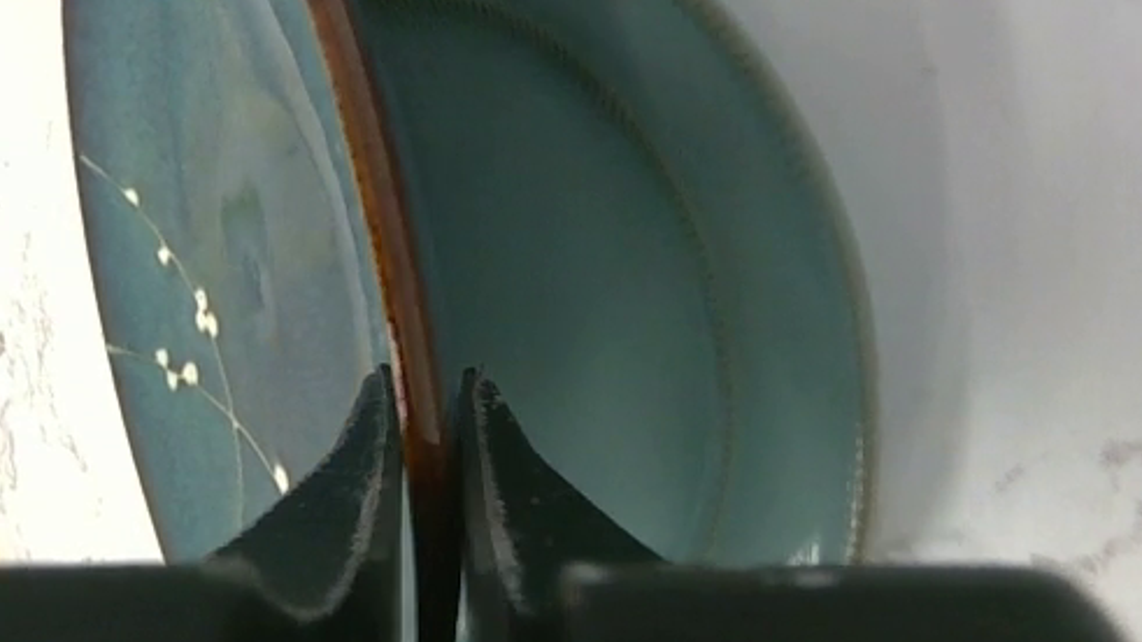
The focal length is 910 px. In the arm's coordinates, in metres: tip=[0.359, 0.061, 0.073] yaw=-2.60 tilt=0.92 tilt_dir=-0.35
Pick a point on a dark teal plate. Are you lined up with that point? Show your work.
Dark teal plate: at (633, 245)
Spot straight below the gripper: (596, 333)
Error right in the picture ≈ 0.007 m
Error up in the picture ≈ 0.019 m
Picture right, in the arm's axes = (cos(yaw), sin(yaw)) = (cos(-2.60), sin(-2.60)) = (-0.857, -0.516)
Picture up, in the arm's axes = (-sin(yaw), cos(yaw)) = (0.516, -0.857)
Move = error right · picture right + error up · picture up = 0.007 · (-0.857, -0.516) + 0.019 · (0.516, -0.857) = (0.004, -0.020) m
Goal = tip + move = (0.359, 0.061) + (0.004, -0.020) = (0.363, 0.041) m
Distance to move = √(0.004² + (-0.020)²) = 0.02040 m
Lined up (within 0.02 m)? 0.02040 ≥ 0.02, so no
